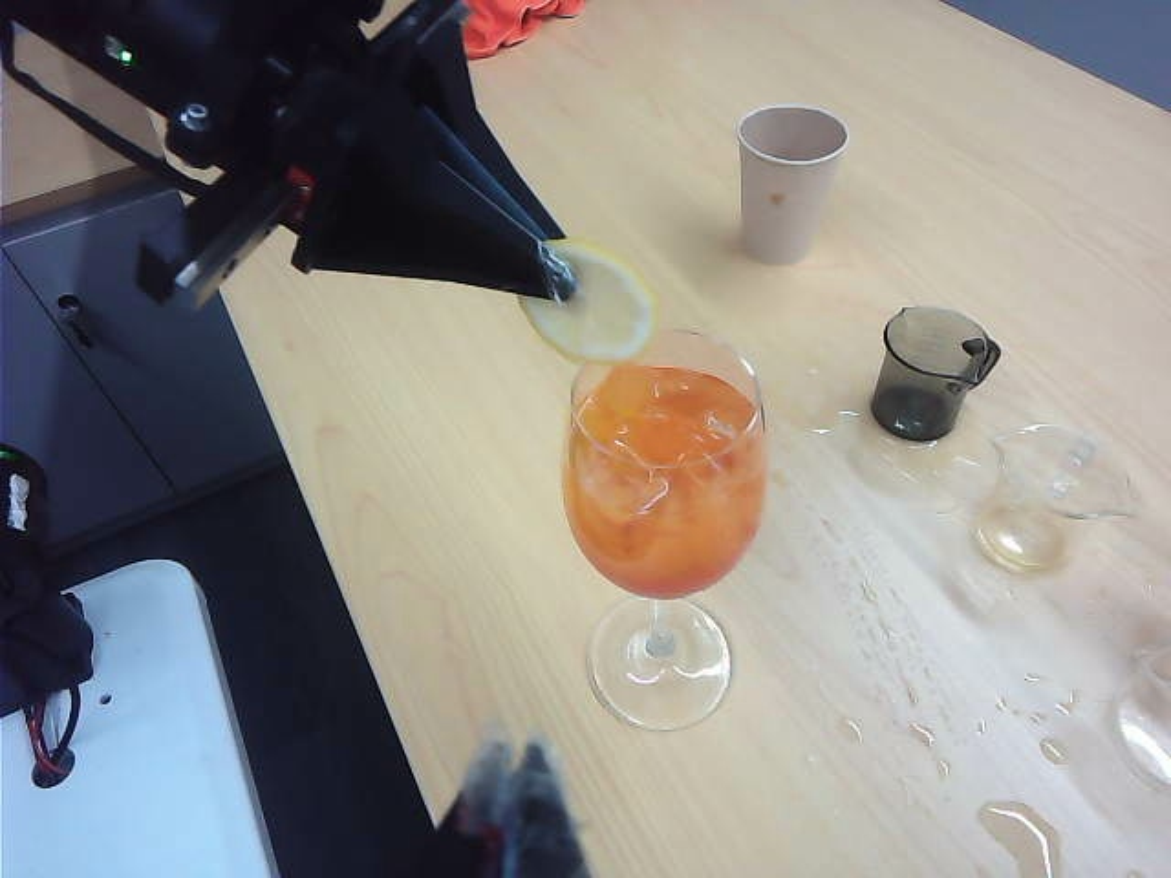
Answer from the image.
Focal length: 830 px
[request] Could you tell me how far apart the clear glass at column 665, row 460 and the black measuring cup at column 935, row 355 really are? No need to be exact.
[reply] about 286 millimetres
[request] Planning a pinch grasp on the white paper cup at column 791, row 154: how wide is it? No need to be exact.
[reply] about 60 millimetres
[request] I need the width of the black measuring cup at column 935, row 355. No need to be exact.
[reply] about 55 millimetres
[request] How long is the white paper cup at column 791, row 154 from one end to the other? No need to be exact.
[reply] about 110 millimetres
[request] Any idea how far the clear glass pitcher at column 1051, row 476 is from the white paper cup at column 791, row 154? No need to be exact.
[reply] about 288 millimetres
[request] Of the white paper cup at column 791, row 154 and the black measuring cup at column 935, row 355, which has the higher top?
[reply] the white paper cup
